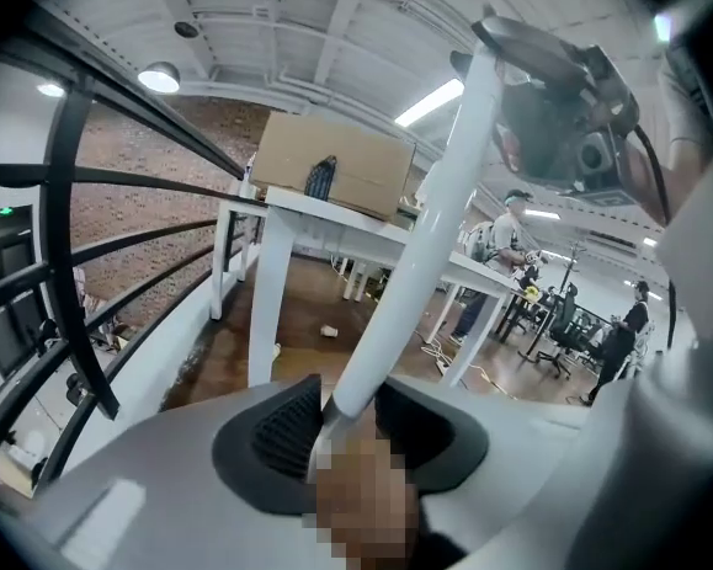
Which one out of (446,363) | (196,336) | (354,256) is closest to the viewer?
(354,256)

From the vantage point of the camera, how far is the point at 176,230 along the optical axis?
22.25 inches

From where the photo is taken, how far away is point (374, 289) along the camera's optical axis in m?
2.666

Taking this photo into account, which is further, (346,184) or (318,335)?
(318,335)

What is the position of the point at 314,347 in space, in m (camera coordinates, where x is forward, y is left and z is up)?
(1.107, 0.259, -0.394)

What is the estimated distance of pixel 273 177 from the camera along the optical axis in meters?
0.255

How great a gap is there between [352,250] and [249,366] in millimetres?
331

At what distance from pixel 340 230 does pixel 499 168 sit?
4.463 meters

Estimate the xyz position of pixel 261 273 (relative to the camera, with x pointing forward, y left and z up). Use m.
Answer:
(0.291, 0.160, 0.019)

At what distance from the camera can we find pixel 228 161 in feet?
2.766

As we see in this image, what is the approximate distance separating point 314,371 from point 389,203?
3.002 ft

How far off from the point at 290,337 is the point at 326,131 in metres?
1.114

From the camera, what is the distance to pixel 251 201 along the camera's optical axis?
0.814 m

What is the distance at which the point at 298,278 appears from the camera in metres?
2.201

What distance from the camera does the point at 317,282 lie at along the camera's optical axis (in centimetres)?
228.2

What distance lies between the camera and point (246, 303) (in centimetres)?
130.5

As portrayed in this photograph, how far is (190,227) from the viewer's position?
679 mm

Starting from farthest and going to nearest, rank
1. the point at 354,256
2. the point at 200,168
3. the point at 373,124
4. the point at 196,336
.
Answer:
the point at 373,124 → the point at 200,168 → the point at 196,336 → the point at 354,256

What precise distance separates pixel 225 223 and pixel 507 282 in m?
1.259

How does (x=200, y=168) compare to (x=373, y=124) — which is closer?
(x=200, y=168)

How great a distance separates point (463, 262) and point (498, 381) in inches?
64.93

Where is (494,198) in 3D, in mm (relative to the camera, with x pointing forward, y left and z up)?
(3873, -3476, 2151)

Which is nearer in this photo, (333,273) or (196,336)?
(196,336)
